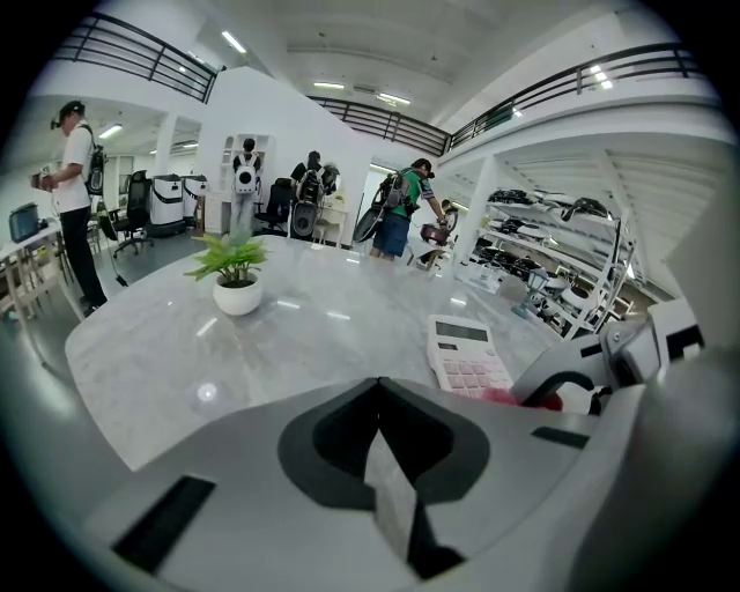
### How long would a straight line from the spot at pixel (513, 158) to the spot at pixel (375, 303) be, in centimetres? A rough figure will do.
349 cm.

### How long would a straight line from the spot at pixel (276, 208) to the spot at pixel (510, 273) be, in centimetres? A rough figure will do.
393 cm.

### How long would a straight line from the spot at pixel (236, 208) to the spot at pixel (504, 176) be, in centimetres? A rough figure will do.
478 cm.

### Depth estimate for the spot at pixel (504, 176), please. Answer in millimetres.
2392 mm.

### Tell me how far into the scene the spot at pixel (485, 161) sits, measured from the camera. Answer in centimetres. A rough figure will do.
217 cm.

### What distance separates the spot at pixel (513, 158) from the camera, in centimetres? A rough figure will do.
191 cm.

